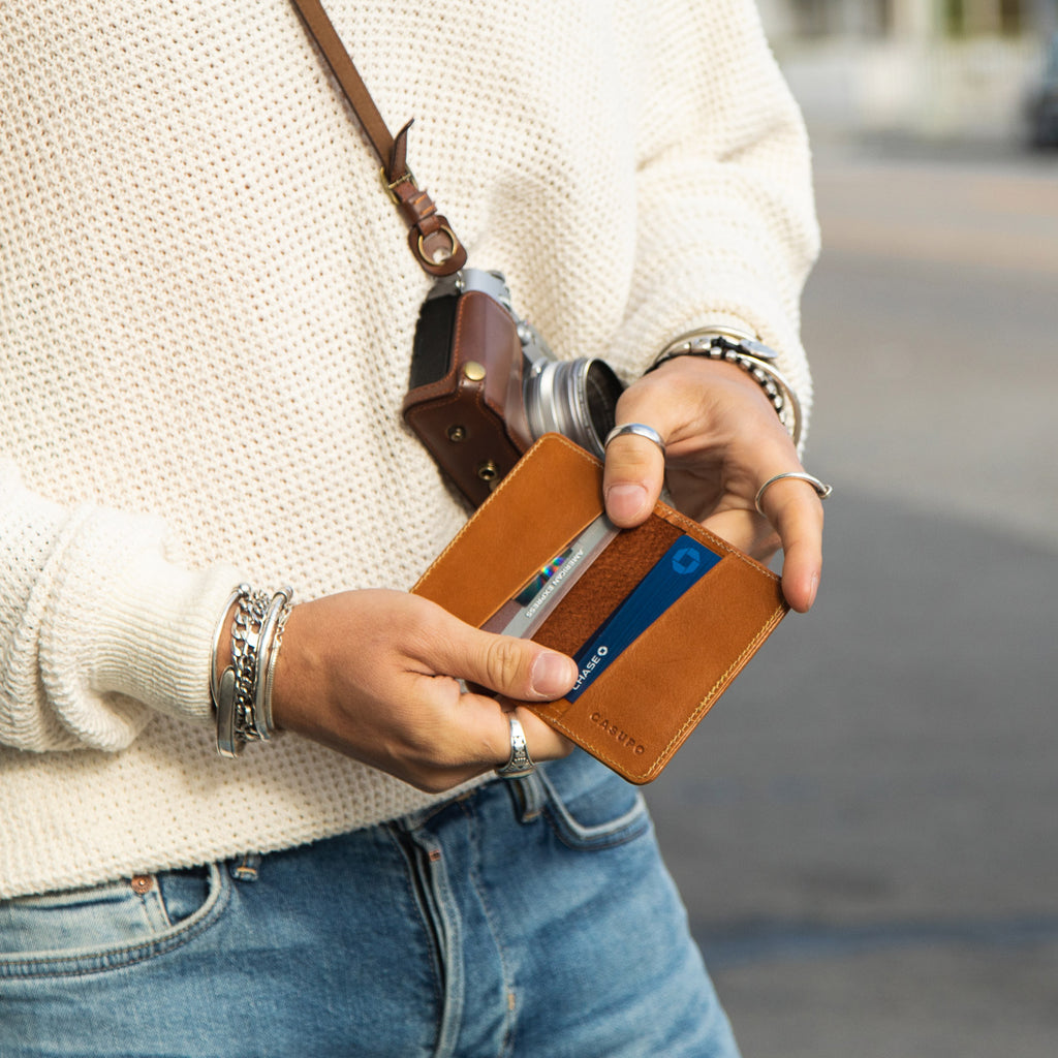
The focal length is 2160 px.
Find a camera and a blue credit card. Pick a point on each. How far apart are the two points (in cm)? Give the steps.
Camera: pixel (496, 385), depth ≈ 92.8 cm
Blue credit card: pixel (643, 608), depth ≈ 90.6 cm
Difference across the image ≈ 11.3 cm
Depth difference = 92.8 - 90.6 = 2.2 cm
Distance = √(difference across the image² + depth difference²) = √(11.3² + 2.2²) = 11.5 cm
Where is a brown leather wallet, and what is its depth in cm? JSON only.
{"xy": [659, 653], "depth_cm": 90.0}
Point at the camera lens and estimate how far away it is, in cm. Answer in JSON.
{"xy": [572, 400], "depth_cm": 95.6}
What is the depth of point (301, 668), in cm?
86.9
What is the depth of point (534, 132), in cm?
96.4
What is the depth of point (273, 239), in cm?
90.5
